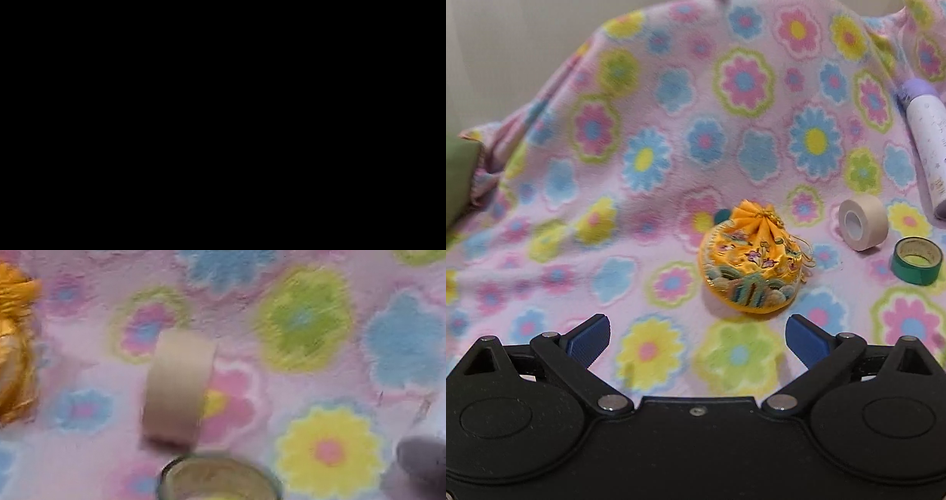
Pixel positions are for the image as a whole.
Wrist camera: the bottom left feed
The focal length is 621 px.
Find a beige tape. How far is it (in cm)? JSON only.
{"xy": [178, 387], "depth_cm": 24.0}
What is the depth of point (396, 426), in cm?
28.6
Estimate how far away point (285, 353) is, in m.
0.30
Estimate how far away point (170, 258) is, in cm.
30.8
